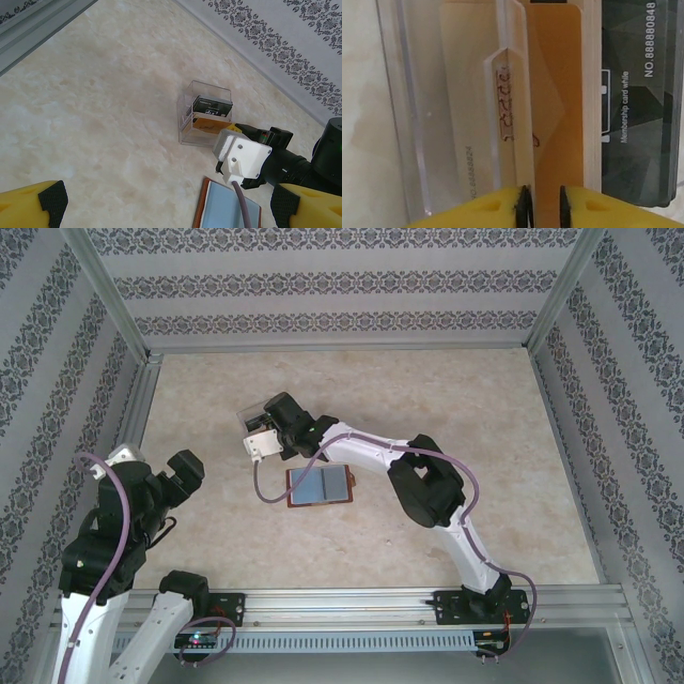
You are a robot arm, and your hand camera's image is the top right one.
Getting the fingertips onto the black card @ (642, 88) requires moving 1.4 in right, 0.2 in up and 2.0 in forward.
